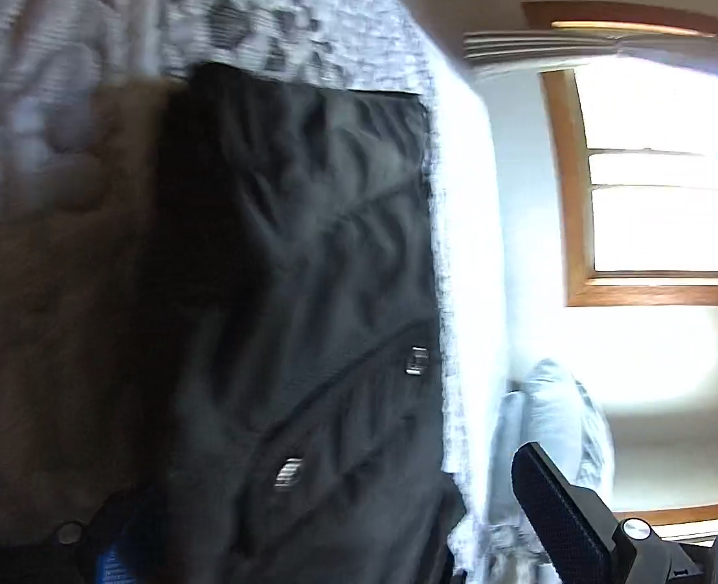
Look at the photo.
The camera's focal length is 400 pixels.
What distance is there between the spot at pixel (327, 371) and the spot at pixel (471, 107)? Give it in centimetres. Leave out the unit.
132.7
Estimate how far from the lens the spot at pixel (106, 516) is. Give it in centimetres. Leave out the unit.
6.5
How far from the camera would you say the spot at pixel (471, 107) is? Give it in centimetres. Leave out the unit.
121.9
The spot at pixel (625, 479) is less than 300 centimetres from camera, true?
yes
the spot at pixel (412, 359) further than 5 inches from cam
yes
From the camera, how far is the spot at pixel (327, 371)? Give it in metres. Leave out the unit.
0.130
